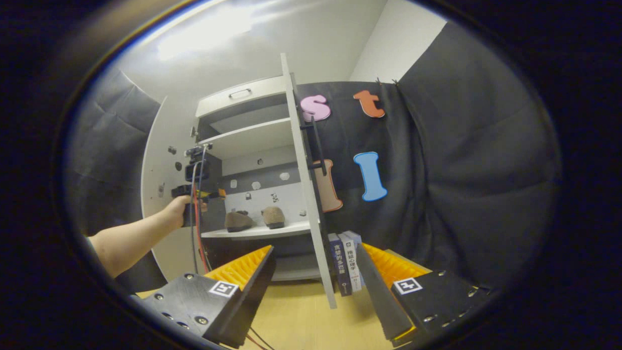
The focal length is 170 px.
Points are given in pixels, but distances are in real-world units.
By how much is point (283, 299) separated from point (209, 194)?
49.6 cm

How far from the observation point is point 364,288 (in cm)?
40.5

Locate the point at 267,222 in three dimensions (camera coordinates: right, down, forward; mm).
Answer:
(-153, 186, 519)

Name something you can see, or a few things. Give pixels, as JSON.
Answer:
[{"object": "pale ceiling", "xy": [273, 36]}, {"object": "wooden bench", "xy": [303, 317]}]

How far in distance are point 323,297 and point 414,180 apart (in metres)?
0.920

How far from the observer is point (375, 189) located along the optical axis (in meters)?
0.878

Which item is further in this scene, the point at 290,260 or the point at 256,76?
the point at 256,76

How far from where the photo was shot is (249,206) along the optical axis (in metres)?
0.809

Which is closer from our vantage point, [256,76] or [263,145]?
[263,145]

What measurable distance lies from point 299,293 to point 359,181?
0.719 meters

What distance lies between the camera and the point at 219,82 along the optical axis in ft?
4.524

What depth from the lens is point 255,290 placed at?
2.96 inches

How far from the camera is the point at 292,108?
30.3 cm

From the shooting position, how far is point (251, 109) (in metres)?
0.700

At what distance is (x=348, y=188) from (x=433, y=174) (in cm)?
62.6

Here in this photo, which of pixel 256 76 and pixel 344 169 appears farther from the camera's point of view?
pixel 256 76

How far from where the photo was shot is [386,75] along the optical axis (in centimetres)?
121.2

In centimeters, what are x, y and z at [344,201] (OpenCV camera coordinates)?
(18.8, 16.3, 86.2)
